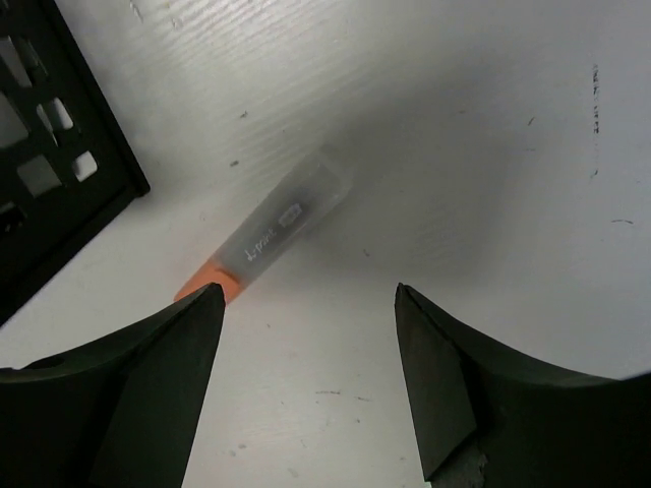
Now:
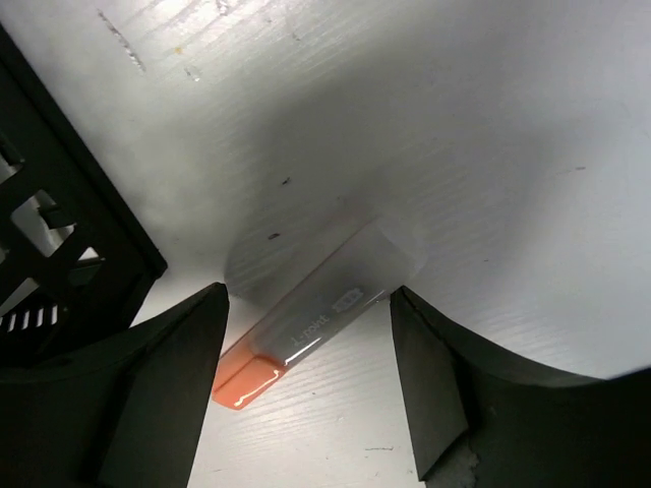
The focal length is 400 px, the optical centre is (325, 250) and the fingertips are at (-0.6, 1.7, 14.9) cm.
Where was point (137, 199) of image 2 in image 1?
[129, 125]
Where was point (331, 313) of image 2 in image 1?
[277, 228]
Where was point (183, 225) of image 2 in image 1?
[164, 151]
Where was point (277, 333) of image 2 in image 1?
[234, 249]
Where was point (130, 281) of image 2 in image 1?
[114, 193]
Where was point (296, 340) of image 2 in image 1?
[249, 253]
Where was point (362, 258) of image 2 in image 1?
[304, 183]
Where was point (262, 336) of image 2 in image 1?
[223, 252]
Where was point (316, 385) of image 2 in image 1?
[271, 315]
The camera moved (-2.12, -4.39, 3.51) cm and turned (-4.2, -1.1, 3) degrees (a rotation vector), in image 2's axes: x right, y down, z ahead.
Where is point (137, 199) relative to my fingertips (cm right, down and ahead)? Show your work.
In image 1: (129, 125)
Lens distortion: small
Corrected for the turn = (129, 125) rotated by (4.2, 1.1, -3) degrees = (127, 104)
Parallax in y = 104 - 199 = -95 px
Pixels from centre = 104 - 250 = -146 px
Depth = (focal length * move down - pixels from centre * move ahead) / parallax = (400 * (-4.39) - (-146) * 3.51) / (-95) = (-1756 - (-512.46)) / (-95) = -1243.54 / (-95) = 13.1 cm
Right of the camera = (x - centre x) * depth / focal length = (137 - 325) * 13.1 / 400 = -6.2 cm
Down from the camera = (y - centre y) * depth / focal length = (199 - 250) * 13.1 / 400 = -1.7 cm
From the fingertips = (right, down, depth) - fingertips = (-6.2, -1.7, 13.1) - (-0.6, 1.7, 14.9) = (-5.6, -3.4, -1.8) cm
Is that point where the fingertips would close? no
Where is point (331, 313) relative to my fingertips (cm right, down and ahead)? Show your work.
In image 1: (277, 228)
Lens distortion: small
Corrected for the turn = (277, 228) rotated by (4.2, 1.1, -3) degrees = (283, 201)
Parallax in y = 201 - 313 = -112 px
Pixels from centre = 201 - 250 = -49 px
Depth = (focal length * move down - pixels from centre * move ahead) / parallax = (400 * (-4.39) - (-49) * 3.51) / (-112) = (-1756 - (-171.99)) / (-112) = -1584.01 / (-112) = 14.1 cm
Right of the camera = (x - centre x) * depth / focal length = (331 - 325) * 14.1 / 400 = 0.2 cm
Down from the camera = (y - centre y) * depth / focal length = (313 - 250) * 14.1 / 400 = 2.2 cm
From the fingertips = (right, down, depth) - fingertips = (0.2, 2.2, 14.1) - (-0.6, 1.7, 14.9) = (0.8, 0.5, -0.8) cm
Is that point where the fingertips would close? yes
